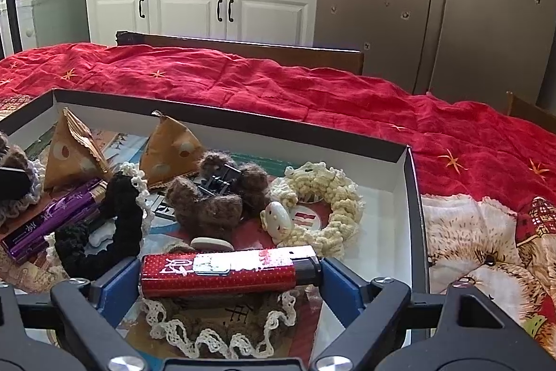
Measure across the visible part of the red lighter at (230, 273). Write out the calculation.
Physical size ≈ 1.7 cm
Opposite edges: (229, 252), (231, 293)
Apparent size = sqrt((231 - 229)^2 + (293 - 252)^2) = 41 px
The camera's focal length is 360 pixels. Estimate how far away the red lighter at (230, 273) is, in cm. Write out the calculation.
Distance from the camera = focal length * physical size / apparent size = 360 * 1.7 / 41 = 14.9 cm
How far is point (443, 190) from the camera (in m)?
0.24
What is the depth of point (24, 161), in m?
0.20
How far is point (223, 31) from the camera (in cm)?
164.2
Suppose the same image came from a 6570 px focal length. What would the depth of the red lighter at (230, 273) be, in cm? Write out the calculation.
Distance from the camera = focal length * physical size / apparent size = 6570 * 1.7 / 41 = 272.4 cm
